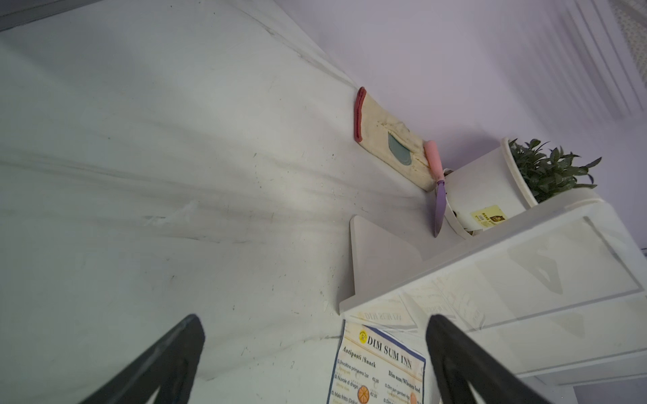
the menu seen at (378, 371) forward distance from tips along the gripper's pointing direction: 8 centimetres
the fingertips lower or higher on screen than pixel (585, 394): higher
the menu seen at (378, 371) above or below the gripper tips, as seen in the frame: below
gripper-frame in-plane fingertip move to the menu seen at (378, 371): 7 centimetres right / 19 centimetres down
